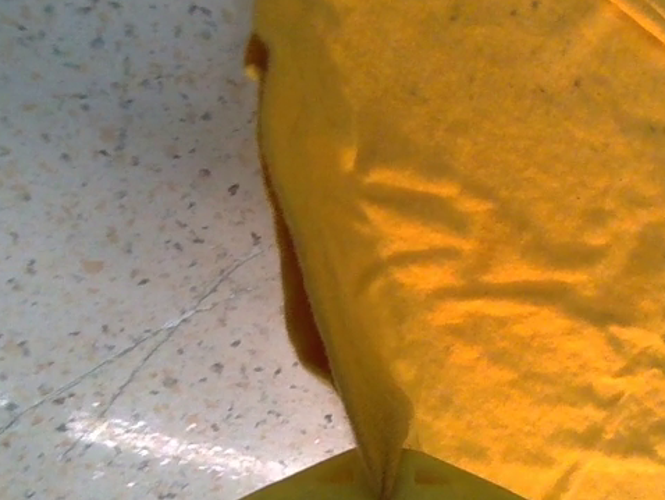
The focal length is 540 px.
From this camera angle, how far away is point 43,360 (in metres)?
0.152

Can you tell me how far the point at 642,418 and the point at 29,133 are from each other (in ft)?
0.787

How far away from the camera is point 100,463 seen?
16.0 cm

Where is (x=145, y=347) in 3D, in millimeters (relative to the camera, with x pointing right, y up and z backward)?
(-53, -28, -159)

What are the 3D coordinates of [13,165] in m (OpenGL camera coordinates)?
(-0.079, 0.021, -0.142)

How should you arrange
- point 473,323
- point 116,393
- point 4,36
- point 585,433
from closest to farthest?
point 4,36 → point 116,393 → point 473,323 → point 585,433

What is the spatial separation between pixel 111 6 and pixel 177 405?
11.0 centimetres

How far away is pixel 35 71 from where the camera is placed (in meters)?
0.140

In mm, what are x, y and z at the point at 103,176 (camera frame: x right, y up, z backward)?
(-60, 19, -148)

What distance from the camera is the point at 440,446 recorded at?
18.8cm

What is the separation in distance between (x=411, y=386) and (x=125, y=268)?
0.096m

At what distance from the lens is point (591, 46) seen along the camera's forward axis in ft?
0.598

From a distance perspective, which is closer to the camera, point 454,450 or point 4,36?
point 4,36

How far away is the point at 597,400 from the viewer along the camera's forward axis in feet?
0.675

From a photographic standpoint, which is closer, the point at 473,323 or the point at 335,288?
the point at 335,288

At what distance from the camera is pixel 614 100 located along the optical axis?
7.42 inches

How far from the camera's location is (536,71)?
178mm

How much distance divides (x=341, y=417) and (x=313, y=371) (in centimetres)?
2.1

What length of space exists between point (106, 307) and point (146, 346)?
0.62 inches

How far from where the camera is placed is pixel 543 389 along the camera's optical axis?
0.197 metres

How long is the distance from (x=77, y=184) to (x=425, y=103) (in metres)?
0.102

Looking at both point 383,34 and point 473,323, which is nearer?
point 383,34

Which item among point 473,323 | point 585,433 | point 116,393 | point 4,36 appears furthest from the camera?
point 585,433
